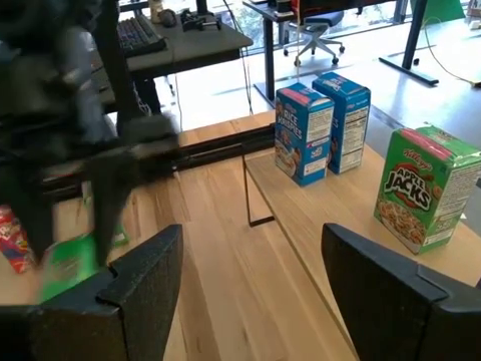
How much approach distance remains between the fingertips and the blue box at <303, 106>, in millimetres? 305 mm
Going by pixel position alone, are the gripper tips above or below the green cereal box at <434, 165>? below
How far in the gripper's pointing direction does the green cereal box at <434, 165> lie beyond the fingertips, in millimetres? 187 mm
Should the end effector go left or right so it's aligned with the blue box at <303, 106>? right
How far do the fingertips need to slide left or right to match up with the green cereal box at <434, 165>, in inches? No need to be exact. right by 7 in
